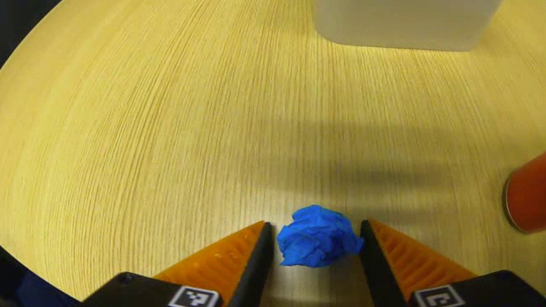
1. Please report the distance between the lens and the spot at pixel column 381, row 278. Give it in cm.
Roughly 9.6 centimetres.
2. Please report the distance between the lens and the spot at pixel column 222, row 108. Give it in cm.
Roughly 18.5 centimetres.
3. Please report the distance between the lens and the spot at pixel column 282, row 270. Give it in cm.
Roughly 13.9 centimetres.
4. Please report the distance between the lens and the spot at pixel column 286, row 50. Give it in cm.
Roughly 20.4 centimetres.
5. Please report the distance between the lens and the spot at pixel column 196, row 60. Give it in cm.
Roughly 20.7 centimetres.
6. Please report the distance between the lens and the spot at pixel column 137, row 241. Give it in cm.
Roughly 15.1 centimetres.
